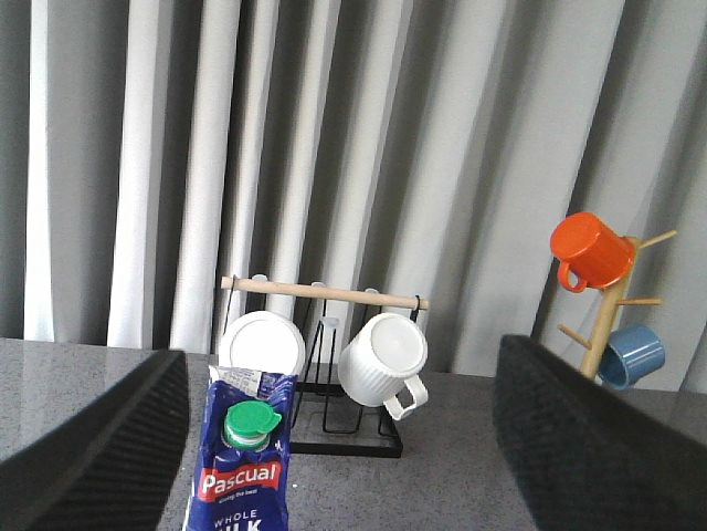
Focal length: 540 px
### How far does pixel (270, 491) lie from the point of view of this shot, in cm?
I'd estimate 35.2 cm.

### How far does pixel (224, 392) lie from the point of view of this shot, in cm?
I'd estimate 36.7 cm.

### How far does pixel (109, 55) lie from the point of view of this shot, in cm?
I'd estimate 68.9 cm.

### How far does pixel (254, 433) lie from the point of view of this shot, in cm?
I'd estimate 34.1 cm.

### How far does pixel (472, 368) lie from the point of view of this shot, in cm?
I'd estimate 89.5 cm.

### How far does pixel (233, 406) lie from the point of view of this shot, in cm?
I'd estimate 35.6 cm.

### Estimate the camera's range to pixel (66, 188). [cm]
Depth: 69.3 cm.

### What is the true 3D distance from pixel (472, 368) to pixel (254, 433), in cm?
Best guess: 61.7 cm.

